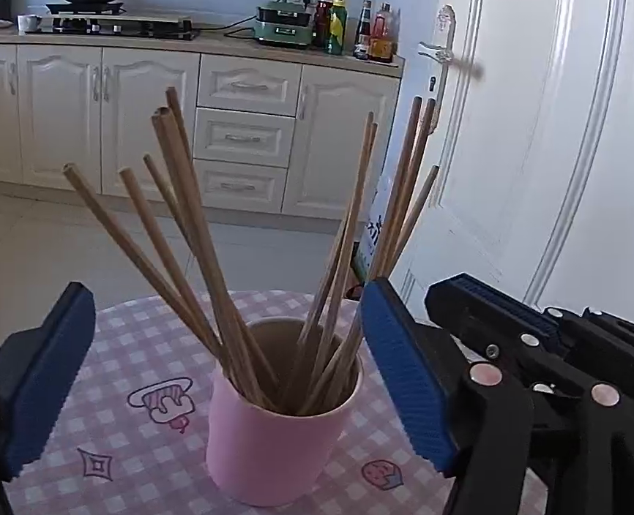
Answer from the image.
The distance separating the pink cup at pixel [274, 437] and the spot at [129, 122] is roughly 174.7 centimeters.
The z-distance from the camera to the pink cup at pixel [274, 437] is 22.2 centimeters.
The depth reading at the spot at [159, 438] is 29.6 centimeters.
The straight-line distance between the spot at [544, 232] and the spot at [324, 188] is 143.5 centimeters.
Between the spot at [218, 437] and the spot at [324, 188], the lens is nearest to the spot at [218, 437].
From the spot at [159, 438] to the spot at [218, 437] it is 7.2 centimeters.
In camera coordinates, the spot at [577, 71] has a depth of 48.1 centimeters.
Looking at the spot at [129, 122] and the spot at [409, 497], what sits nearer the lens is the spot at [409, 497].
